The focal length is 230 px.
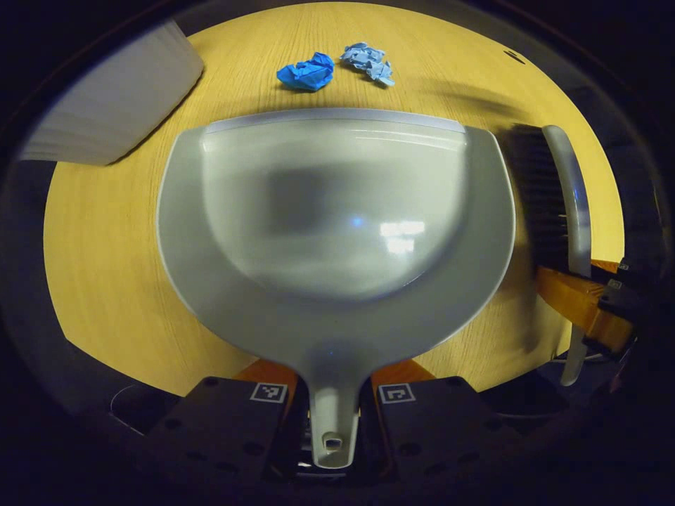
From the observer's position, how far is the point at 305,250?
136 millimetres

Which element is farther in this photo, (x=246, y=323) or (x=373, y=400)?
(x=246, y=323)

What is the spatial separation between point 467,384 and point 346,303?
90 millimetres

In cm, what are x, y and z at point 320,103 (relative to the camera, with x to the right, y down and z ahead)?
(-1.1, -12.5, 13.1)

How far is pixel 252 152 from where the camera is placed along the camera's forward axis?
129 millimetres

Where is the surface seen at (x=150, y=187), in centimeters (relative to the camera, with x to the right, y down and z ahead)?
(-15.4, -6.3, 13.0)

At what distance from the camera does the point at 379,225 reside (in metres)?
0.135

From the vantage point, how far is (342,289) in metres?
0.138

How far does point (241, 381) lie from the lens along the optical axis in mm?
72

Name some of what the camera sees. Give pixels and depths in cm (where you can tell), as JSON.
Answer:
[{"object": "wide grey plastic dustpan", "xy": [333, 224], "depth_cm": 13.5}, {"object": "ribbed white garbage bin", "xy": [115, 105]}]

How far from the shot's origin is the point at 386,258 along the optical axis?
136 millimetres

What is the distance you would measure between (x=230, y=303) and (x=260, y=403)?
0.073 metres

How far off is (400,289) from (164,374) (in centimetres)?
24.1

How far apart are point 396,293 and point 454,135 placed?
13.3 centimetres

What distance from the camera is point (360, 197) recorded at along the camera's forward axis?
13.4 cm

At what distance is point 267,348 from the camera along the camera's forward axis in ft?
0.340

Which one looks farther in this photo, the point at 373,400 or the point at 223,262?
the point at 223,262
